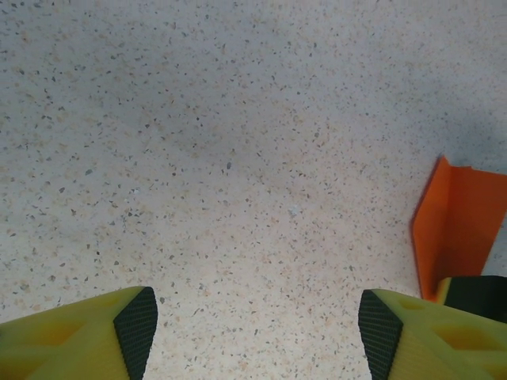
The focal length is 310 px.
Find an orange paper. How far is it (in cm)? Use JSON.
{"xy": [460, 214], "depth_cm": 30.9}
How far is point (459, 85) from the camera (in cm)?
34.7
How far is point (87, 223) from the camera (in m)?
0.195
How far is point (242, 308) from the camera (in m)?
0.225
